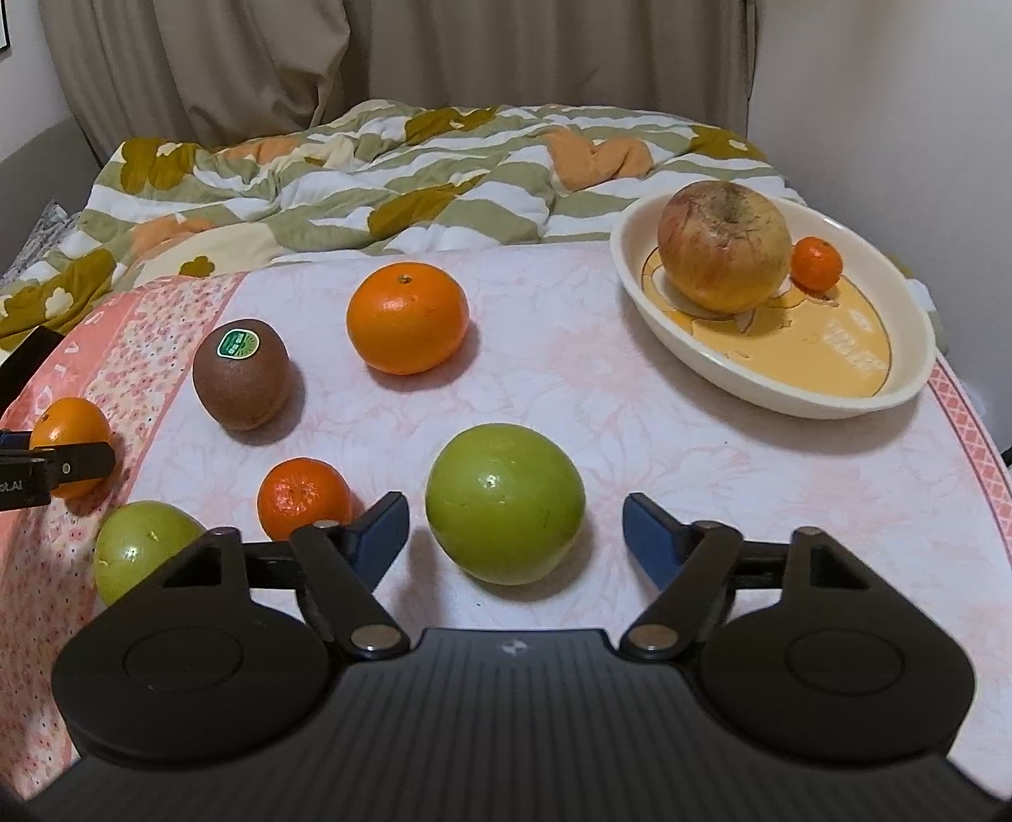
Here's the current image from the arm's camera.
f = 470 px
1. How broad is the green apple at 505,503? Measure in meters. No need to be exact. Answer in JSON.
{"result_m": 0.05}
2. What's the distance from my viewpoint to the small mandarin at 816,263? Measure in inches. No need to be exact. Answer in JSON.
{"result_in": 9}
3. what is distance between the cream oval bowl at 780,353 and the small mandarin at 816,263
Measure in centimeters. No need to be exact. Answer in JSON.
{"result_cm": 8}
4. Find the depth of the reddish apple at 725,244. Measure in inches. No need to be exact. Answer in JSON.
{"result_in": 8}
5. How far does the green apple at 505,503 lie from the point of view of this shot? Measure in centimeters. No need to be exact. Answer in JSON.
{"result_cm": 13}
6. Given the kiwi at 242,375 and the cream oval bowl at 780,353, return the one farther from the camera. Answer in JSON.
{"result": "cream oval bowl"}
